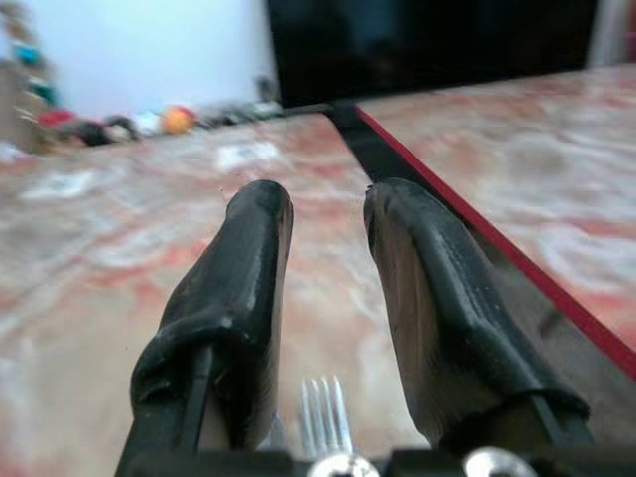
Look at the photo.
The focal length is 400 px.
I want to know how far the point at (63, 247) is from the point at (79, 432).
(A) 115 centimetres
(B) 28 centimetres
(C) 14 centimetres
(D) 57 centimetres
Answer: (B)
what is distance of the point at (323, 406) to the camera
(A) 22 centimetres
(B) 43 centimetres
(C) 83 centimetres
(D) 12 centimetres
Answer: (A)
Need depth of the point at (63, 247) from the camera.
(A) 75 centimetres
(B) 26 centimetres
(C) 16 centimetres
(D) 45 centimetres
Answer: (D)
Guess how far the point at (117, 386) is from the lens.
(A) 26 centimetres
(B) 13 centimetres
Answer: (A)
